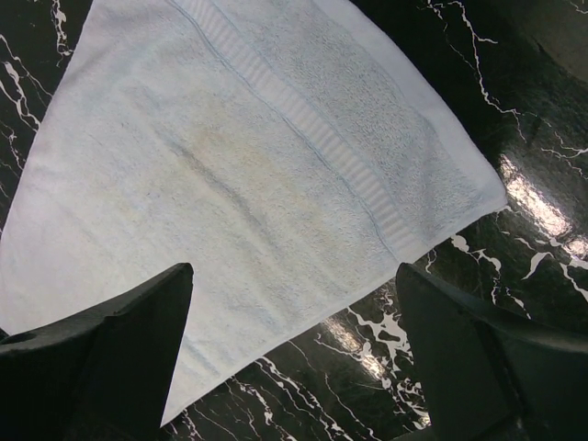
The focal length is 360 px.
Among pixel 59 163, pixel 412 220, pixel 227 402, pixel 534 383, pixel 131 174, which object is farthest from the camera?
pixel 227 402

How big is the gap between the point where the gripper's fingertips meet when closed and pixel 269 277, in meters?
0.174

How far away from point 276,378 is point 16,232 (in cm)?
38.7

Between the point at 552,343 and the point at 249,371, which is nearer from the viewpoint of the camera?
the point at 552,343

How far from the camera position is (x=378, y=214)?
25.6 cm

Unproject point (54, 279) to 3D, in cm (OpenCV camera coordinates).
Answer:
(-32.1, 7.3, 47.0)

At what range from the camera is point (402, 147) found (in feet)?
0.765

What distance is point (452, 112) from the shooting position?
0.704 ft

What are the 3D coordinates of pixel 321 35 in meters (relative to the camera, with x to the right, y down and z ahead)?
(0.015, -0.120, 0.228)

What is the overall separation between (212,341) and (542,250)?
1.028ft

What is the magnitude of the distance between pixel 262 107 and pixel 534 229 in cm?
19.8

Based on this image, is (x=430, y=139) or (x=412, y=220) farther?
(x=412, y=220)

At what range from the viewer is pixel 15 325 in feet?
1.875

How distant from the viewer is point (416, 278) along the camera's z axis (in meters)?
0.127

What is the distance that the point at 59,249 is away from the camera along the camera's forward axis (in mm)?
439

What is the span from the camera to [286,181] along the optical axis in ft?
0.909

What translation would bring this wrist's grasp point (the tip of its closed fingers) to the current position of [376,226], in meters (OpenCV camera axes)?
(0.058, -0.018, 0.111)

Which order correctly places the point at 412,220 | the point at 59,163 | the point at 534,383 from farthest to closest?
the point at 59,163 > the point at 412,220 > the point at 534,383

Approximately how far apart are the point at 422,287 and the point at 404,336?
0.611 ft

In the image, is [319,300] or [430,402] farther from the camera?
[319,300]

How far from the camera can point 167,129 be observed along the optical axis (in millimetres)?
304

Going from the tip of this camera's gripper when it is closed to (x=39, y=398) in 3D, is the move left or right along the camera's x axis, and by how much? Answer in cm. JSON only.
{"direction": "left", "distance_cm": 4.3}

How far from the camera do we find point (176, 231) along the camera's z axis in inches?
13.61

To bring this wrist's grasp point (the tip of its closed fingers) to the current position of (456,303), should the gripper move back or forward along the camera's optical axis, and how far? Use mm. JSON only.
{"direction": "back", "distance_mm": 51}

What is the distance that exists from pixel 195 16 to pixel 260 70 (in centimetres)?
6.4

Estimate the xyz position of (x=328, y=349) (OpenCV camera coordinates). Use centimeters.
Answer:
(2.8, 11.3, 32.5)

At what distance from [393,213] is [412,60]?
0.098 meters
